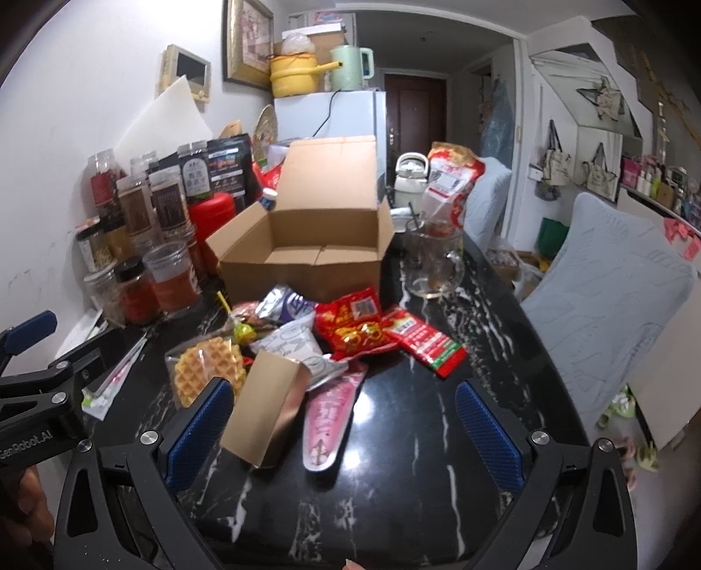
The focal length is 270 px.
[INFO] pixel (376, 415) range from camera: 25.5 cm
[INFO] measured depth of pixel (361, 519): 16.6 cm
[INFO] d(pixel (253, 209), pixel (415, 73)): 384.1 cm
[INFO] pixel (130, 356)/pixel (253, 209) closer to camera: Pixel (130, 356)
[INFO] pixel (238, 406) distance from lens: 21.0 cm
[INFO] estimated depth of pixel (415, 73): 267.8 cm
